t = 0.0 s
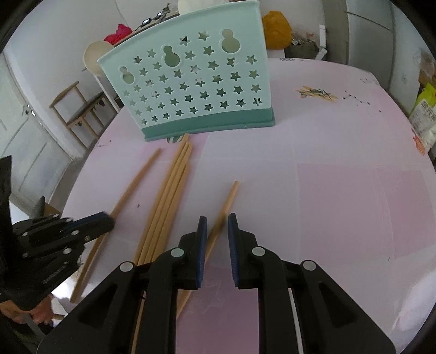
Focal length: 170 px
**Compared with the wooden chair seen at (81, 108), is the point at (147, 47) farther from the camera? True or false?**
false

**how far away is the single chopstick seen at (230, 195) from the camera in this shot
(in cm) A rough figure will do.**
~14 cm

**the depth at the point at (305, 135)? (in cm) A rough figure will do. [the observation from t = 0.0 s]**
~16 cm

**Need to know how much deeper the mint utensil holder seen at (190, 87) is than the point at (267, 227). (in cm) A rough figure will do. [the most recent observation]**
~4 cm

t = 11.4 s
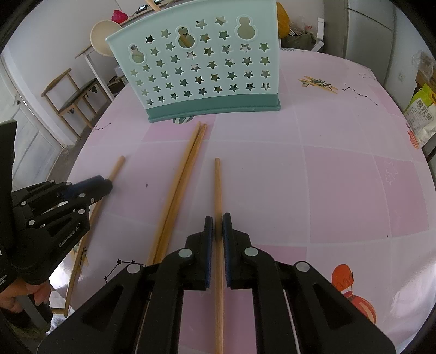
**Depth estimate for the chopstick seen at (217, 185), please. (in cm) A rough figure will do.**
~15 cm

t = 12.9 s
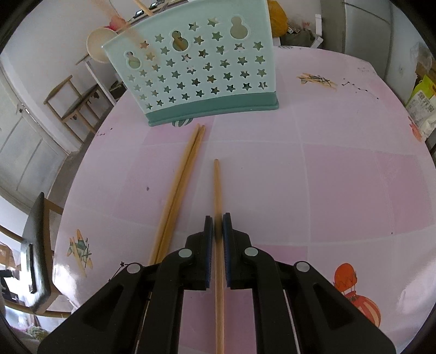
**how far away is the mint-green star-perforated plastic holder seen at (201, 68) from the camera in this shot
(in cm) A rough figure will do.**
~15 cm

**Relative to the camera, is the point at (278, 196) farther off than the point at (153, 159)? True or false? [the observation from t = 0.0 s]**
false

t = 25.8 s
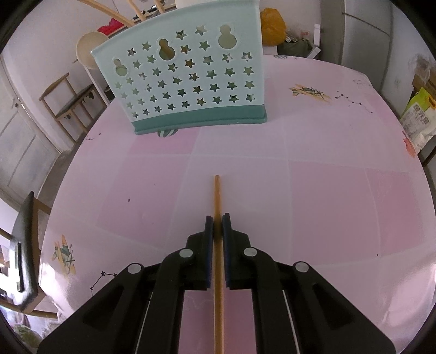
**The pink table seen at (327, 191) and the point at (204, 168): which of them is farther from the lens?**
the point at (204, 168)

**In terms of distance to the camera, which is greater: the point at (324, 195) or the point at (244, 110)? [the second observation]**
the point at (244, 110)

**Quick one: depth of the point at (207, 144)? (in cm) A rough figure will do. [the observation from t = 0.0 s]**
~19 cm

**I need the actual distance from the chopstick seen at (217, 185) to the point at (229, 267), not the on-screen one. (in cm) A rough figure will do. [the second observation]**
~8 cm

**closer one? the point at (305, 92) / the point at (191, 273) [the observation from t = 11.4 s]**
the point at (191, 273)

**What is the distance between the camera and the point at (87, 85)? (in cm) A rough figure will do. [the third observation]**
~122 cm

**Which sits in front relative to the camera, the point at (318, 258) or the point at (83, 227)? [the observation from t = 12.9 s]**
the point at (318, 258)

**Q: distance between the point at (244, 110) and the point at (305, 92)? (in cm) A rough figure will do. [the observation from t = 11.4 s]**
~11 cm

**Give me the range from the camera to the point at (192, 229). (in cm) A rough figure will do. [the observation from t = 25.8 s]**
~13 cm

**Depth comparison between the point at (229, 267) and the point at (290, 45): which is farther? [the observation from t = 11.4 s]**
the point at (290, 45)

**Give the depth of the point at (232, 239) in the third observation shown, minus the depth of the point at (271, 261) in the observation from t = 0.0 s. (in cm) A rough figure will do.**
2 cm

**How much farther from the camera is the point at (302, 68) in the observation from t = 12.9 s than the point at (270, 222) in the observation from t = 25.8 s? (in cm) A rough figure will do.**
11 cm

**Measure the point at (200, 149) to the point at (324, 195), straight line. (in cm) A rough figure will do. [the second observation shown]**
~13 cm

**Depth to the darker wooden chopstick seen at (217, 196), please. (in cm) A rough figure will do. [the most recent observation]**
~14 cm

